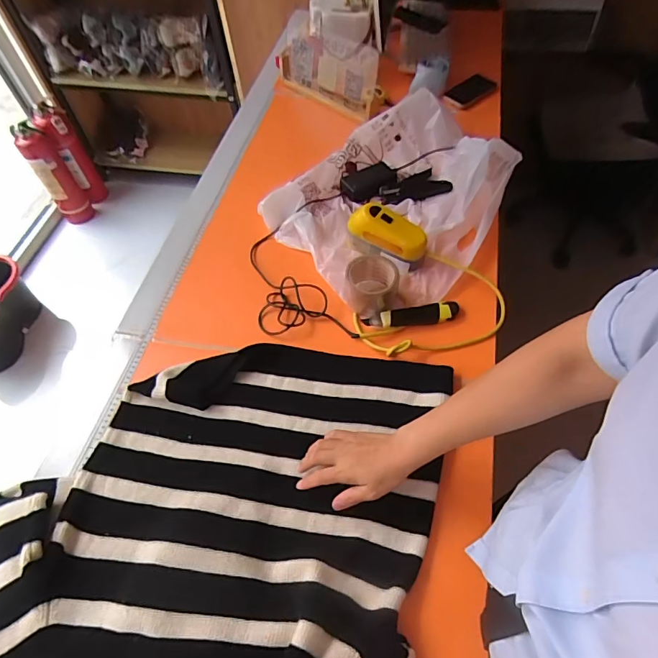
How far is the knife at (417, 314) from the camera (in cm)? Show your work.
Opposite edges: (366, 324), (460, 309)
Real size across the line of sight: about 16.8 cm
Apparent size = sqrt((460 - 366)^2 + (324 - 309)^2) = 95 px
Focal length: about 450 px
Depth = focal length * real size / apparent size = 450 * 16.8 / 95 = 79.6 cm
